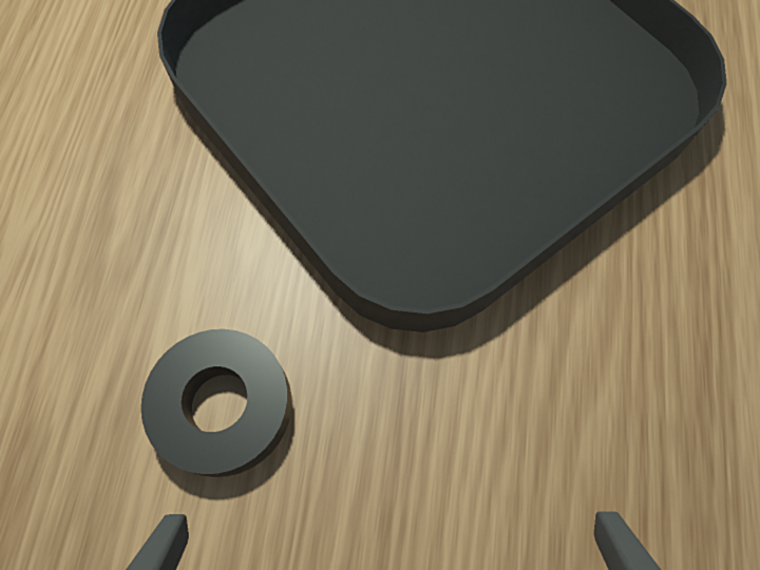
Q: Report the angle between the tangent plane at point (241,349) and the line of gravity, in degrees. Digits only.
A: 90
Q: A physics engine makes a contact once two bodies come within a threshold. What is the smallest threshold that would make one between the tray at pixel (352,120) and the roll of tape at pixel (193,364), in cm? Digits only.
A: 4.8
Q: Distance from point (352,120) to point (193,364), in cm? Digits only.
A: 17.4
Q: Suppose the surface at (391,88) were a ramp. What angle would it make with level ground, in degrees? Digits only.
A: 0
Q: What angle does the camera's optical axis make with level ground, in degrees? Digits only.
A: 69
